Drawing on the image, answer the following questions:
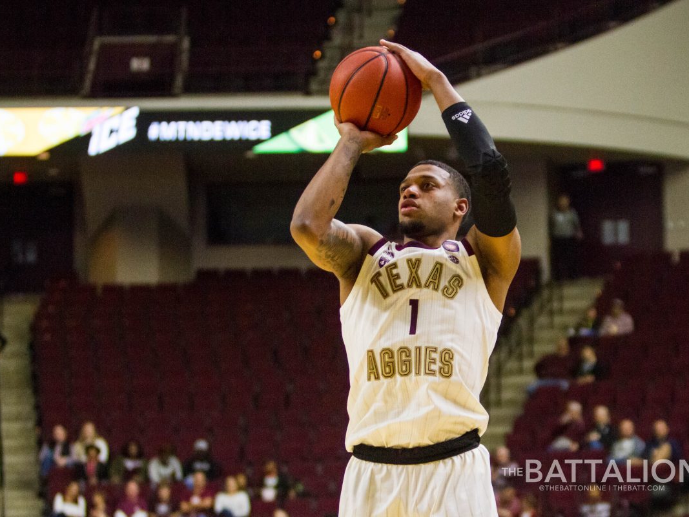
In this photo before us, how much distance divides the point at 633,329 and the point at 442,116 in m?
10.1

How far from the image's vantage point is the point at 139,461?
11719 millimetres

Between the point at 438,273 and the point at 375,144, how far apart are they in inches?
17.0

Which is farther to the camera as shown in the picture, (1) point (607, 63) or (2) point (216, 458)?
(1) point (607, 63)

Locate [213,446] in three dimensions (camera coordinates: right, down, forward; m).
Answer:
(-1.36, 1.94, 12.14)

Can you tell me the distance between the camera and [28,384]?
14478 mm

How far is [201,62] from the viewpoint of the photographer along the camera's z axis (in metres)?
14.4

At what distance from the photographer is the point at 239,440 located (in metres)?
12.2

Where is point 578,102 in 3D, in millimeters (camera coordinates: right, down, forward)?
(2967, -1974, 14862)

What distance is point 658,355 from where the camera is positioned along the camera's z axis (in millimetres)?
12074

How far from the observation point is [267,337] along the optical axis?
13.8m

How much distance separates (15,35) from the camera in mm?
16062

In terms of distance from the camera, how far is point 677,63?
15602 millimetres

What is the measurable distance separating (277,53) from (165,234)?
303cm

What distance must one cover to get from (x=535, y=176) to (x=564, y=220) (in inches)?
44.9

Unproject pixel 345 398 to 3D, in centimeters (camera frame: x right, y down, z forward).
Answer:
(1, 152, 1276)

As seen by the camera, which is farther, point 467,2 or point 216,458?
point 467,2

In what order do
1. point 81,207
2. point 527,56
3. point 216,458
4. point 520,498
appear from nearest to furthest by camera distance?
point 520,498 < point 216,458 < point 527,56 < point 81,207

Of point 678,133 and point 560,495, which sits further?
point 678,133

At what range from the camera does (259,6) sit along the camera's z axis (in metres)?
16.5

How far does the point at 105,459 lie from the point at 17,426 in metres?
2.39

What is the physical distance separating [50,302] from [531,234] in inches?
260

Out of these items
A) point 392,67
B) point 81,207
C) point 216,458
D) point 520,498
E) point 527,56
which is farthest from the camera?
point 81,207
